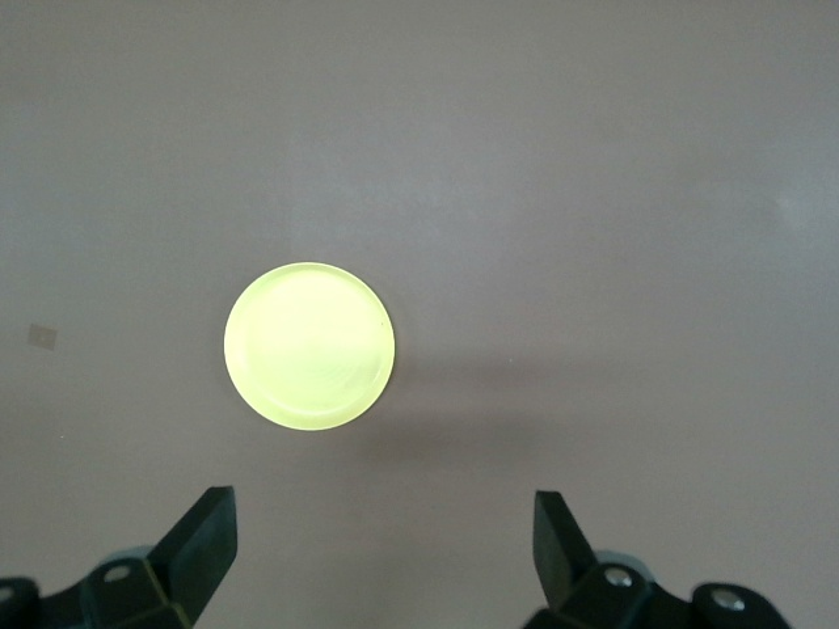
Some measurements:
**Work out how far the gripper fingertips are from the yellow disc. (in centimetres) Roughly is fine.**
42

